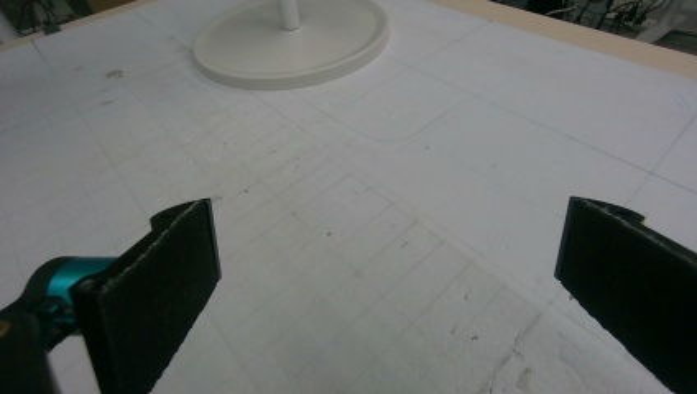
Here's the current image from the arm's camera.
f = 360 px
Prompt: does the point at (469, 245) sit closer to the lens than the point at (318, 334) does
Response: No

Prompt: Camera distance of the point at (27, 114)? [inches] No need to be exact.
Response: 13

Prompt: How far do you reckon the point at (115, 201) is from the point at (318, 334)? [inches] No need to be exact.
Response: 7

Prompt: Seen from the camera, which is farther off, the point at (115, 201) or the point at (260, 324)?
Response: point at (115, 201)

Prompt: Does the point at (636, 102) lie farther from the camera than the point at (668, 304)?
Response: Yes

